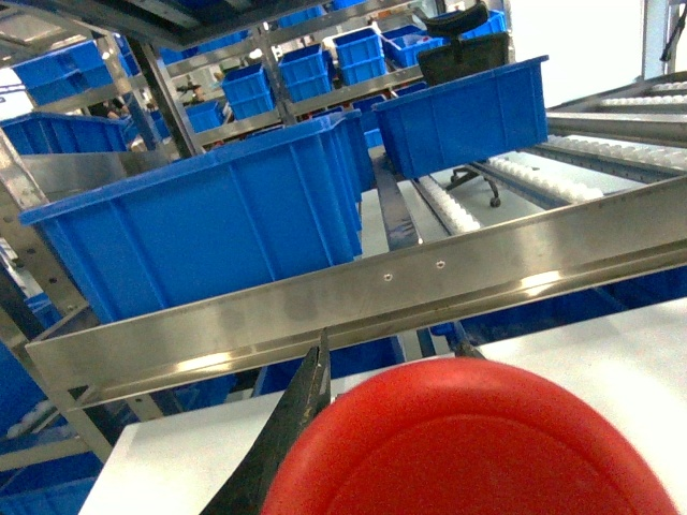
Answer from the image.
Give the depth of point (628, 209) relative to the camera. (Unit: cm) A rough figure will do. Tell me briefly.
Close to 44 cm.
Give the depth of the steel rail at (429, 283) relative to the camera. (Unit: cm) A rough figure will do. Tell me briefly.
Close to 47 cm.
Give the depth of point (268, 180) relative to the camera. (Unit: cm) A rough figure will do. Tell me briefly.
Close to 43 cm.
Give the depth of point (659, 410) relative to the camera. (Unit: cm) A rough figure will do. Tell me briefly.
Close to 41 cm.
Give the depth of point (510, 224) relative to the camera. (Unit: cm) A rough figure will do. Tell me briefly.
Close to 44 cm.
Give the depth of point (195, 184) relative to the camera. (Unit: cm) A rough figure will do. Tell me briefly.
Close to 43 cm.
